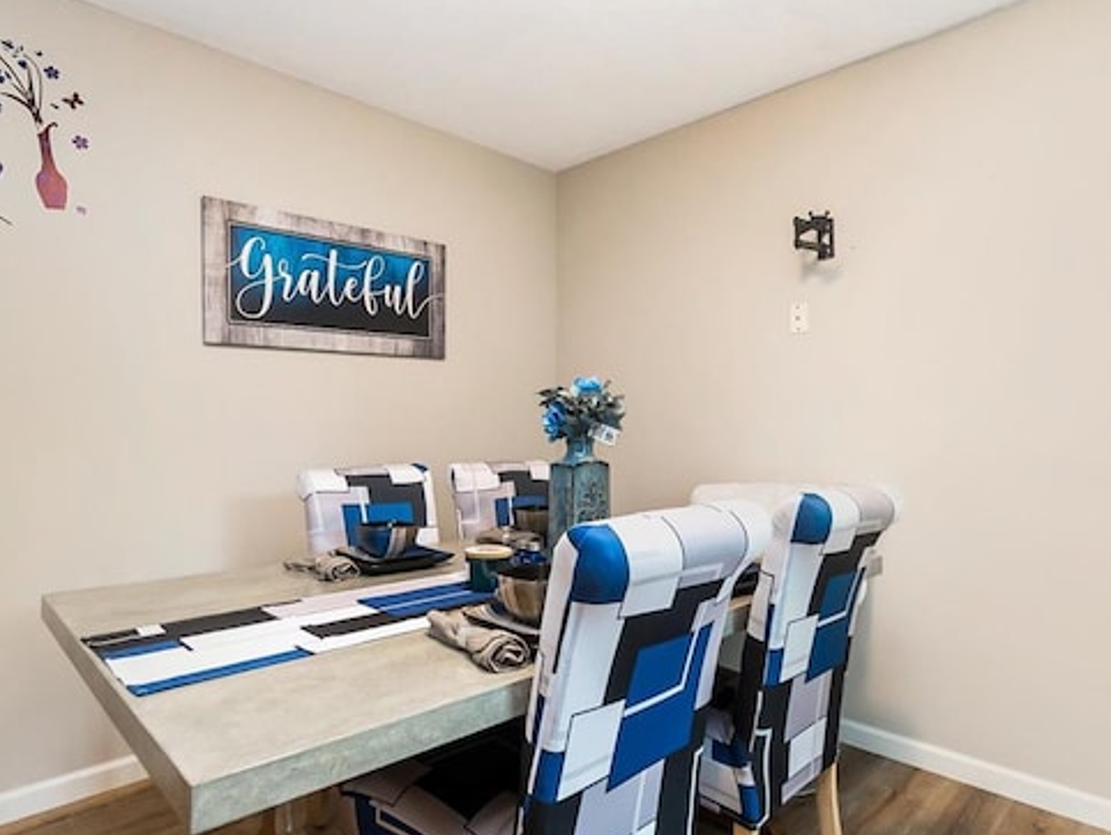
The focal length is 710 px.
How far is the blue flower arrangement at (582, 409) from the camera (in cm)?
159.2
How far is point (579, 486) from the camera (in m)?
1.59
